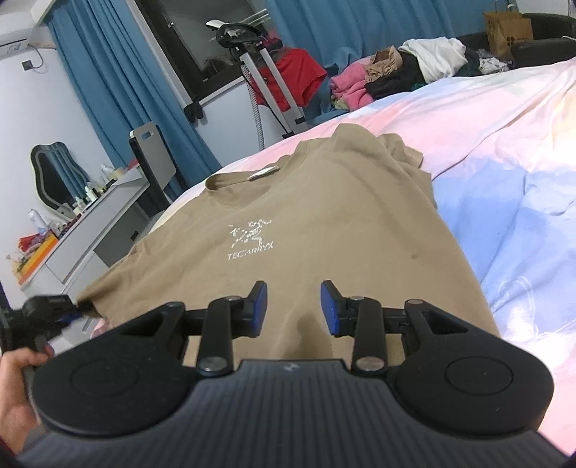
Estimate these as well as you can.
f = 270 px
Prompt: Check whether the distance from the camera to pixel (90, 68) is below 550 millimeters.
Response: no

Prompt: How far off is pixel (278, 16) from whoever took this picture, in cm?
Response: roughly 111 centimeters

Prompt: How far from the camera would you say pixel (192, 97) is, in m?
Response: roughly 1.58 meters

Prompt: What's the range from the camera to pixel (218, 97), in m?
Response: roughly 1.52 meters

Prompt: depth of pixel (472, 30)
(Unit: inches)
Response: roughly 40 inches

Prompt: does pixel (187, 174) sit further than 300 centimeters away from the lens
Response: no

